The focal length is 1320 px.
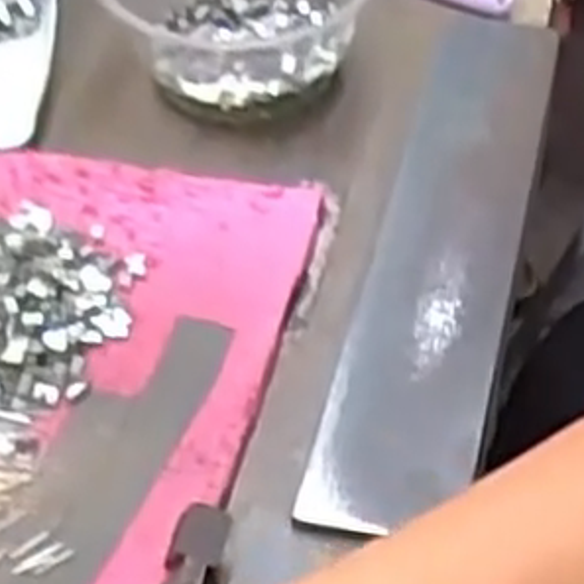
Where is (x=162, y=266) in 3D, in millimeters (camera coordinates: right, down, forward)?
(-42, -9, 444)

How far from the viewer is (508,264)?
1.456ft

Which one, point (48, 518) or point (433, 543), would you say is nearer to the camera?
point (433, 543)

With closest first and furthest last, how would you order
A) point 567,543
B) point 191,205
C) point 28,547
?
1. point 567,543
2. point 28,547
3. point 191,205

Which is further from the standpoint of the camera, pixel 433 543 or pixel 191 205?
pixel 191 205

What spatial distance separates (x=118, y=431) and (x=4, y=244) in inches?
3.05

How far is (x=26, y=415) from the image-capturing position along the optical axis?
15.94 inches

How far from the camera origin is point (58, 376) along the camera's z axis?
412 mm

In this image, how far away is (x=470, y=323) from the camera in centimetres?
43.1

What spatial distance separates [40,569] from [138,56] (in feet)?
0.690

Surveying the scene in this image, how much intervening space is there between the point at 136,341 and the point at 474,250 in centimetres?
11.8

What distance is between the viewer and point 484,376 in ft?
1.370

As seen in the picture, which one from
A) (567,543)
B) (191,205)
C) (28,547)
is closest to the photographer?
(567,543)

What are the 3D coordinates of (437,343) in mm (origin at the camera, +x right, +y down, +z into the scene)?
(47, 17, 427)

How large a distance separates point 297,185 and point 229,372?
0.088 meters

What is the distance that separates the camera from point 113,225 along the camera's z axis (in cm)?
45.7

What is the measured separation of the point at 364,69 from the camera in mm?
523

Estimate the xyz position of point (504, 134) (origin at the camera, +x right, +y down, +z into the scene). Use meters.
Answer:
(0.080, -0.060, 0.493)

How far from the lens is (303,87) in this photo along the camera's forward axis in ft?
1.638

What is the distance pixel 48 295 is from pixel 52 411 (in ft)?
0.128

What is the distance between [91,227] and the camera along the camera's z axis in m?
0.458

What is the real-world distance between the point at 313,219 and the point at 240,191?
27mm
